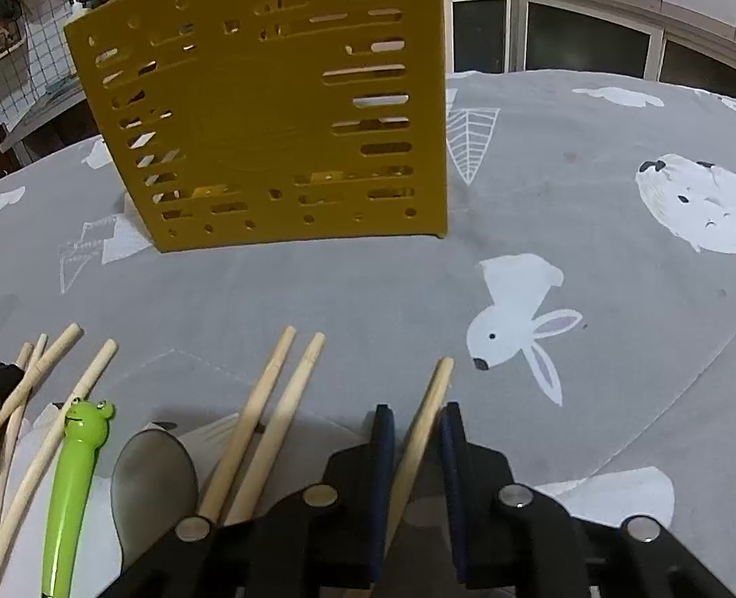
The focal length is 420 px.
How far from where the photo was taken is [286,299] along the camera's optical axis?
0.546ft

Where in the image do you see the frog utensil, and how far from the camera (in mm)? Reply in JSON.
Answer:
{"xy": [71, 472], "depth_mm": 114}

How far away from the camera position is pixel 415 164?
158 millimetres

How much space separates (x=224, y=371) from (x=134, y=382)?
42mm

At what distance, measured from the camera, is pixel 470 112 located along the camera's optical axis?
0.25 metres

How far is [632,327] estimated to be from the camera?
0.13m

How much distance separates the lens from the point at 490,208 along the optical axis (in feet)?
0.61

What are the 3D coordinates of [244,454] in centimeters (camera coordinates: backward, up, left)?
(-12.3, -4.9, 4.0)

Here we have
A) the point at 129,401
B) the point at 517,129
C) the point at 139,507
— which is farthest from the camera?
the point at 517,129

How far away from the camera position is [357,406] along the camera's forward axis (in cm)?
13.0

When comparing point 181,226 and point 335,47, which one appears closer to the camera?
point 335,47

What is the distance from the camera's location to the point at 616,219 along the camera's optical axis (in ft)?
0.56

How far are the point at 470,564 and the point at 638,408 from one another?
0.09 meters

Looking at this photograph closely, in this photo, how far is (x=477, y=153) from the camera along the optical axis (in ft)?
0.71

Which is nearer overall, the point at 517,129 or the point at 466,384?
the point at 466,384

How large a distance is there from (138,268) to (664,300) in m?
0.24

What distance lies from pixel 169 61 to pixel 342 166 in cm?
8.3

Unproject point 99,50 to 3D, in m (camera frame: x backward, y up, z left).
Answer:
(-0.121, 0.098, 0.111)
